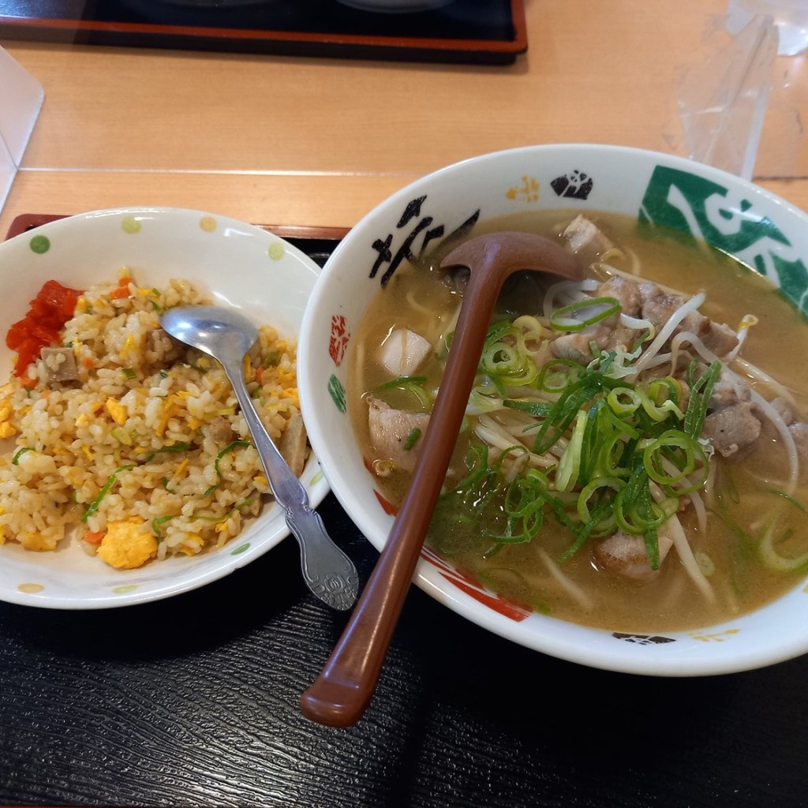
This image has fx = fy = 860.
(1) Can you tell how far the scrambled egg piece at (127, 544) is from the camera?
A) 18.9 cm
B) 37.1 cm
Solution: B)
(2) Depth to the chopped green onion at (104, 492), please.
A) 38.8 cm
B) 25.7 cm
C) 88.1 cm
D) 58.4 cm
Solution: A)
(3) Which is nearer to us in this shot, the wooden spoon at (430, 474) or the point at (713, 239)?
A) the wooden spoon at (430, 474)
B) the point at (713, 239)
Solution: A)
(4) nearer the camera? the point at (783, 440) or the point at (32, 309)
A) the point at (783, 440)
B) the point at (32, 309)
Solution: A)
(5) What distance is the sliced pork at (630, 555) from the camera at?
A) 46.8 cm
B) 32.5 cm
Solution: B)
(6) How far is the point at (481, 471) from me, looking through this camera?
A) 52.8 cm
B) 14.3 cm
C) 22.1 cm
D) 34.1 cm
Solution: D)
